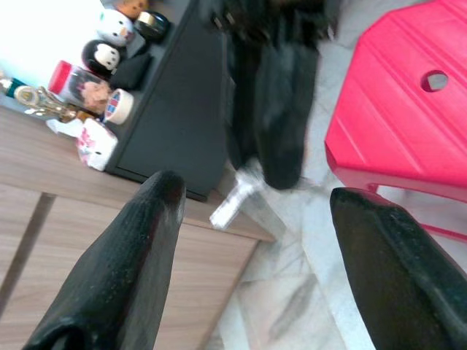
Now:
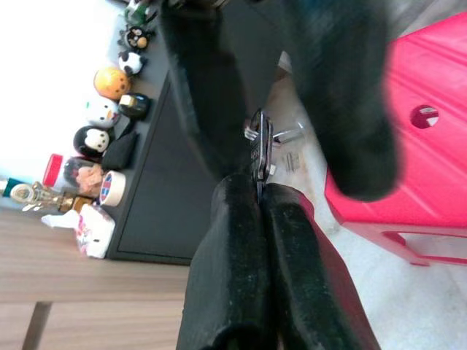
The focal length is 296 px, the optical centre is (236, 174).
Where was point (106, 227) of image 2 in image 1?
[109, 142]
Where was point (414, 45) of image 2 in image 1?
[446, 11]
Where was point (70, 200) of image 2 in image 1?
[73, 112]
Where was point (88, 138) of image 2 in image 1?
[98, 53]
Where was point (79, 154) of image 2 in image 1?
[87, 68]
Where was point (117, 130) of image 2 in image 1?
[130, 50]
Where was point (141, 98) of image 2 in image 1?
[161, 20]
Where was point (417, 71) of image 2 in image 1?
[441, 37]
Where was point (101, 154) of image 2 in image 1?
[109, 71]
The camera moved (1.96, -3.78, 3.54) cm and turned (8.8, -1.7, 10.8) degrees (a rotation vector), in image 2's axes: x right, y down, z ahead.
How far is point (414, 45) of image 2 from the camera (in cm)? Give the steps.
Match in image 1: (446, 11)
Lens distortion: small
Corrected for the turn = (446, 11) rotated by (-8.8, 1.7, -10.8) degrees = (414, 29)
Shift in y = 29 - 45 = -16 px
Pixels from centre = 29 - 174 = -145 px
Depth = (focal length * move down - pixels from centre * move ahead) / shift = (296 * (-3.78) - (-145) * 3.54) / (-16) = (-1118.88 - (-513.3)) / (-16) = -605.58 / (-16) = 37.8 cm
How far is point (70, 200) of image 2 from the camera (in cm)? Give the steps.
Match in image 1: (73, 112)
Lens distortion: small
Corrected for the turn = (73, 112) rotated by (-8.8, 1.7, -10.8) degrees = (82, 188)
Shift in x = 82 - 70 = 12 px
Pixels from centre = 82 - 236 = -154 px
Depth = (focal length * move right - pixels from centre * move ahead) / shift = (296 * 1.96 - (-154) * 3.54) / 12 = (580.16 - (-545.16)) / 12 = 1125.32 / 12 = 93.8 cm
